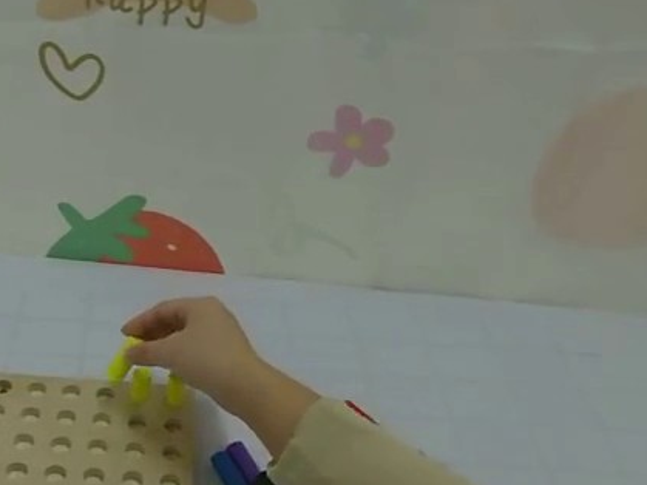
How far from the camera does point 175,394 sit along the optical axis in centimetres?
58.7

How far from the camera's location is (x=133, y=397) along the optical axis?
577 millimetres

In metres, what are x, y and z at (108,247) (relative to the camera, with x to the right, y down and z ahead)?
(-0.202, 0.005, 0.729)

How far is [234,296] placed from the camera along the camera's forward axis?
0.758 m

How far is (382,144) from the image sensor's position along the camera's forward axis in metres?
0.685

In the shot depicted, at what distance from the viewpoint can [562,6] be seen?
0.619 meters

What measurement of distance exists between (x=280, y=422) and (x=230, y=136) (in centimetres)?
29.1

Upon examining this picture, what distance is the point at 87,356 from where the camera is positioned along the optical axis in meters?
0.631

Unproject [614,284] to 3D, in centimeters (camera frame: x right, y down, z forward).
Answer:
(25.1, 4.1, 78.4)

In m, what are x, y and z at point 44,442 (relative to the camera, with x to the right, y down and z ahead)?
(-0.198, 0.160, 0.540)

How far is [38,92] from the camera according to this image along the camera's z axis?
61.6cm

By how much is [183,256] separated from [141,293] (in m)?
0.057

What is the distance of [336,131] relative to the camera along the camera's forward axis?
0.675 metres

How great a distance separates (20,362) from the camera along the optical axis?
0.612 metres
